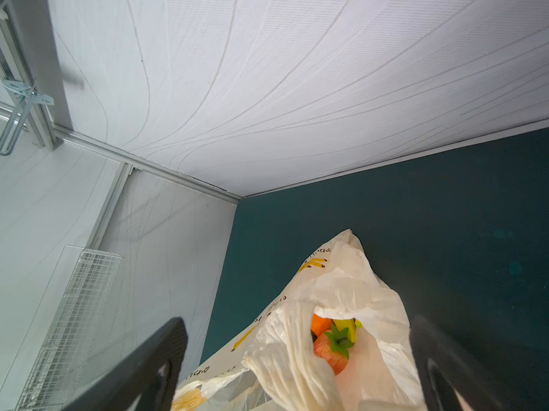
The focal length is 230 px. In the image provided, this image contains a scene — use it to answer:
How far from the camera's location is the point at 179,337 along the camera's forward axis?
0.098 metres

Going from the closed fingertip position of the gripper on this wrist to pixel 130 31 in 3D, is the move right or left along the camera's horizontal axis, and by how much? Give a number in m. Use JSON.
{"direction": "left", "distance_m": 0.198}

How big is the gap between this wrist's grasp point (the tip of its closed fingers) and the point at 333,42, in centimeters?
29.1

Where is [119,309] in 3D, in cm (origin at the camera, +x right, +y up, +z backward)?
(-47.7, -30.2, -75.0)

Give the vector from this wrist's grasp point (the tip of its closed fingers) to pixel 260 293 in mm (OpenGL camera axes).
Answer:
(-43, -176, -548)

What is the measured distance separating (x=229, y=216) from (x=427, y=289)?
75.0cm

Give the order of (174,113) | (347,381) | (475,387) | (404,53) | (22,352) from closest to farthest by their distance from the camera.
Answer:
(475,387), (404,53), (347,381), (174,113), (22,352)

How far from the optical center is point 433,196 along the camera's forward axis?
1.221 feet

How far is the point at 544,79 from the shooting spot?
240 millimetres

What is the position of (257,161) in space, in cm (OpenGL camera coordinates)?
(-4.2, 11.1, -61.8)

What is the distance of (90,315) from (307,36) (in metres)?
0.865

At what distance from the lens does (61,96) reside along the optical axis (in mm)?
521

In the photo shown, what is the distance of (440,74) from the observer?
0.267m

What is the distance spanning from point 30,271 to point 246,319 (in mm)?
582

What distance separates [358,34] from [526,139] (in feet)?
0.918

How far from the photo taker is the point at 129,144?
70.0 centimetres

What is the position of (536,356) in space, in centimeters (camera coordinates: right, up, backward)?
(28.8, -15.5, -23.8)

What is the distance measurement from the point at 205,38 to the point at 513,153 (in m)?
0.449

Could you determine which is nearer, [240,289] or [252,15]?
[252,15]

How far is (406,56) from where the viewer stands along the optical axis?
0.258 m

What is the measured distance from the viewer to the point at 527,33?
0.206 meters

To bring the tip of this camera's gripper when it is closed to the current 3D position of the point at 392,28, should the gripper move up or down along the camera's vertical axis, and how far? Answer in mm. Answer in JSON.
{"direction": "up", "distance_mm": 224}

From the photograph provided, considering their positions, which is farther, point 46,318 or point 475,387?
point 46,318

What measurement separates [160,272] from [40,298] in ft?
0.926

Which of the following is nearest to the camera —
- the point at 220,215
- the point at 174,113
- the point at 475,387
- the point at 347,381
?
the point at 475,387

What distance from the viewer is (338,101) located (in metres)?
0.349

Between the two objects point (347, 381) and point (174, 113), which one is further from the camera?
point (174, 113)
